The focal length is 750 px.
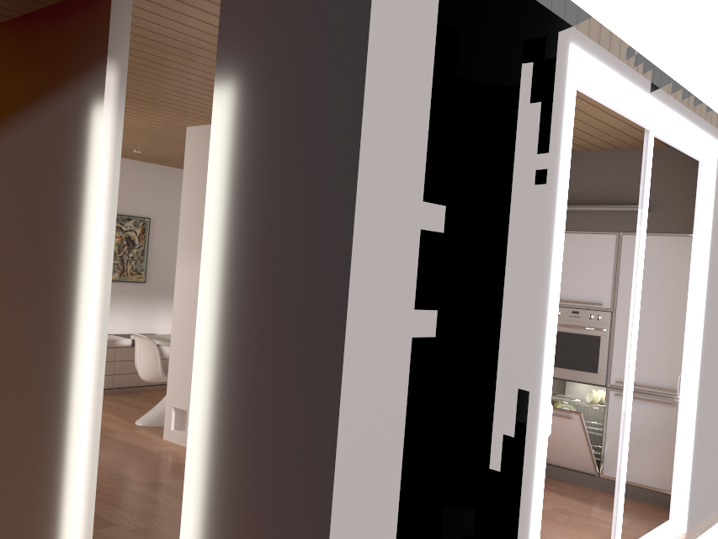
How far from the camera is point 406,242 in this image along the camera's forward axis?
2.42 m

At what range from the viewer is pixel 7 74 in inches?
145

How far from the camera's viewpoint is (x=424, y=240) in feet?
8.18

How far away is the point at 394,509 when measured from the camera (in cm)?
245

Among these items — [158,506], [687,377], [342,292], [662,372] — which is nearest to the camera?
[342,292]

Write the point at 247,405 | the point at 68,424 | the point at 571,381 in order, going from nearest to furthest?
the point at 247,405 → the point at 68,424 → the point at 571,381

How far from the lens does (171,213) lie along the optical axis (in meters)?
9.37

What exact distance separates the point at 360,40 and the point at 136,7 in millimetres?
1630

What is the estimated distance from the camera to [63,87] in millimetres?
3331

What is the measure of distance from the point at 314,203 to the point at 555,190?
135cm

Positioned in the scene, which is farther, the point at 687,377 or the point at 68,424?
the point at 687,377

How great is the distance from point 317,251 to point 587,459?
4385 millimetres

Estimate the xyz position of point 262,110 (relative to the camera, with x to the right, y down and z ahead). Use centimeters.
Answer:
(-32, -53, 249)

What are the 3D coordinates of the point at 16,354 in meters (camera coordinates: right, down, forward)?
(-1.63, 0.41, 3.49)

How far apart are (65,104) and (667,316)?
4.49 metres

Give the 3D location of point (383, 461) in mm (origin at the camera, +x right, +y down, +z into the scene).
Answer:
(78, 614, 2390)

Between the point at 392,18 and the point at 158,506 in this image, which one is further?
the point at 158,506

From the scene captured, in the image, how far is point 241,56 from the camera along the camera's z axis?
2.57 m

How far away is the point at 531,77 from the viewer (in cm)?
300

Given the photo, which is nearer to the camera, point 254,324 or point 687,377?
point 254,324

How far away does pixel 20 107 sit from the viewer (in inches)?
141

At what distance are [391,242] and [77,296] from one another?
156 centimetres

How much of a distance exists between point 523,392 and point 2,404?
245 cm
